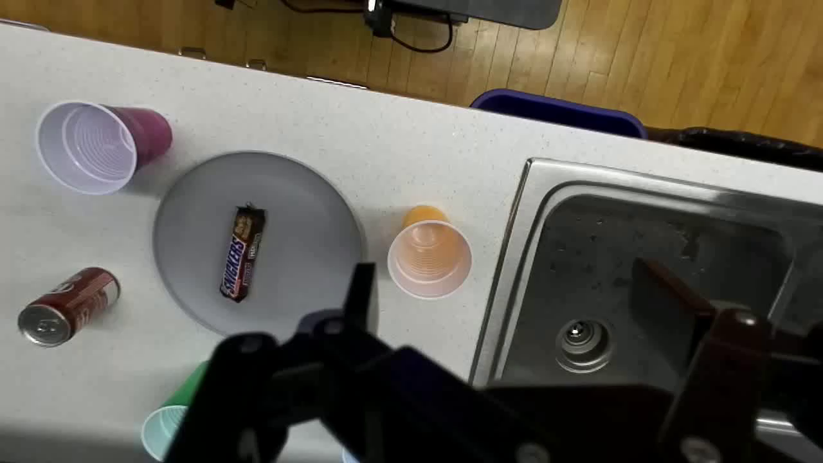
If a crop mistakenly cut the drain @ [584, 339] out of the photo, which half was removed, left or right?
right
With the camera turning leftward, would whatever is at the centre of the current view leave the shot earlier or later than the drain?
later
